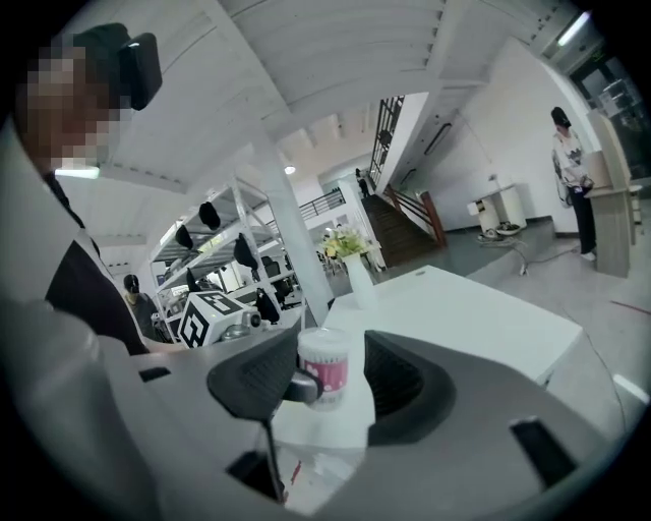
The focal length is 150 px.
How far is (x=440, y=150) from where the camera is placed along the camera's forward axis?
2.974m

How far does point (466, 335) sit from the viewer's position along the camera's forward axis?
250 millimetres

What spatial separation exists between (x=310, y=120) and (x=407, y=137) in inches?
86.13

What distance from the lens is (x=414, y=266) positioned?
2.593m

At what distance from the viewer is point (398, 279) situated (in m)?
0.824

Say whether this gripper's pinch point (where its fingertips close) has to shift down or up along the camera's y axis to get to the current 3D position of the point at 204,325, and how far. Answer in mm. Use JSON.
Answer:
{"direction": "down", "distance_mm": 21}

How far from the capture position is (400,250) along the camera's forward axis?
3.525 meters

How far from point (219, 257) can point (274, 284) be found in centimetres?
132.9

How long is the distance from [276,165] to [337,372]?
181.5cm

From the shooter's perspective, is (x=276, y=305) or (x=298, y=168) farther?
(x=298, y=168)

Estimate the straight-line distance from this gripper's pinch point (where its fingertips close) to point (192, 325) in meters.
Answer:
0.164

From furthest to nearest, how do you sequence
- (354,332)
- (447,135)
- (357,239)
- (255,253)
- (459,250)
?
(447,135) > (459,250) > (255,253) > (357,239) > (354,332)

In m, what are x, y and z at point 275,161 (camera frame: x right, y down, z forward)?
(-0.597, -1.053, 1.455)

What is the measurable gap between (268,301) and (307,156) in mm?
6734

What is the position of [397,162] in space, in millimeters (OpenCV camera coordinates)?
(1744, -2510, 3454)

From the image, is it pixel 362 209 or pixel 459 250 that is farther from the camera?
pixel 362 209

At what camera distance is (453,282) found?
49.6cm

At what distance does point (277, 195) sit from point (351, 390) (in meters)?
1.621

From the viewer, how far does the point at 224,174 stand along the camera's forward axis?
1.736m

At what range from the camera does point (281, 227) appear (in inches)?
58.04

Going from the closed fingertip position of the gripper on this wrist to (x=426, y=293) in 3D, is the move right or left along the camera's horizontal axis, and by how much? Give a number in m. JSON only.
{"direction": "right", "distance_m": 0.374}

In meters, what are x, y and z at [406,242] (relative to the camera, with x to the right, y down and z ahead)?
(1.901, -0.394, 3.612)

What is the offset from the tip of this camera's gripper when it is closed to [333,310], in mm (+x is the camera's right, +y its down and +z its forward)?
(21, 210, 643)

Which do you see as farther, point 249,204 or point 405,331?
point 249,204

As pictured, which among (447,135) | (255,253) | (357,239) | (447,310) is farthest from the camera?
(447,135)

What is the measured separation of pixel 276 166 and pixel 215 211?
0.790m

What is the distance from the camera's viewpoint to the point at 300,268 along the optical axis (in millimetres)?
1468
